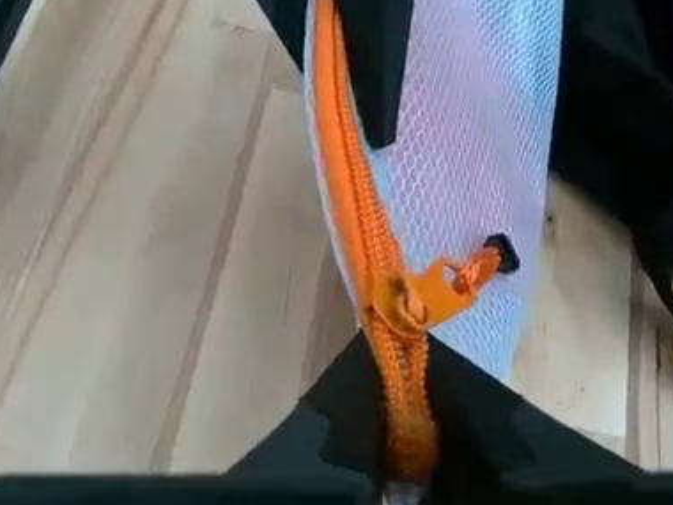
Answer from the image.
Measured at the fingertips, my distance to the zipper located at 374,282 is 2.1 cm.
